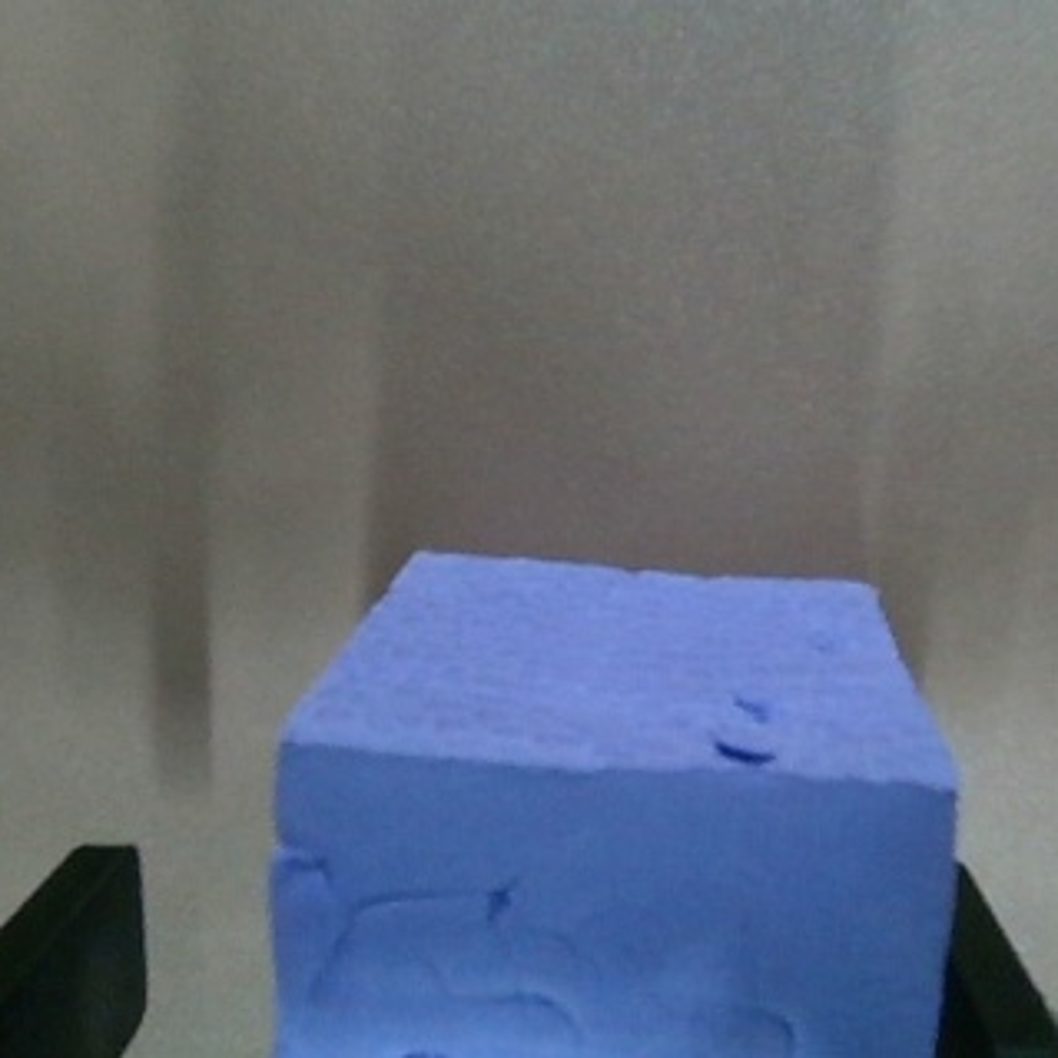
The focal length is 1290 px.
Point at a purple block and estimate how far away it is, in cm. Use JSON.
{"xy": [601, 903], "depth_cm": 11.1}
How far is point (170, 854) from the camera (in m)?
0.177
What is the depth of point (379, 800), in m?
0.110
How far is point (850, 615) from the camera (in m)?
0.153
